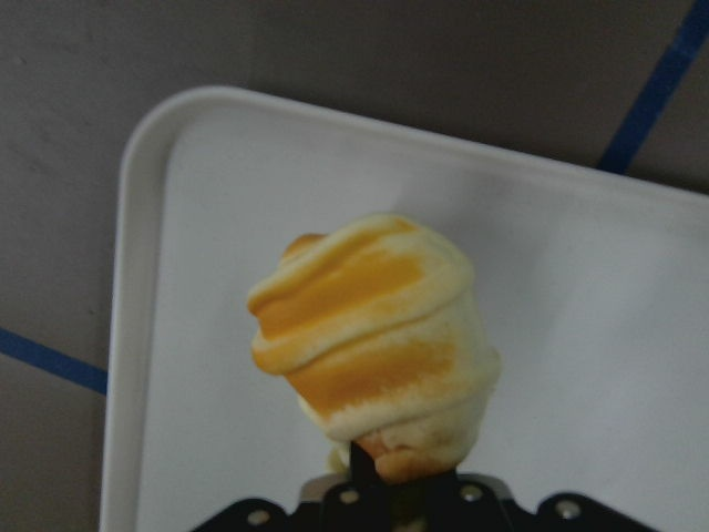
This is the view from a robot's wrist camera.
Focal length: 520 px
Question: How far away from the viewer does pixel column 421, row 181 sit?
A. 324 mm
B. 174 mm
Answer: B.

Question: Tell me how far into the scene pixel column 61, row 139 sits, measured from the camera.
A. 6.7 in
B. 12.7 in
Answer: A.

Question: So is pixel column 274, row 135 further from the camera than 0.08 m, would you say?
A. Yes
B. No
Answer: A.

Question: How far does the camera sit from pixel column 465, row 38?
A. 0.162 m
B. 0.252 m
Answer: A.

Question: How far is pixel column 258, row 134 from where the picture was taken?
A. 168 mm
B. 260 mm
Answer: A.

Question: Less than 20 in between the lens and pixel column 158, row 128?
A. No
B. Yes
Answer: B.

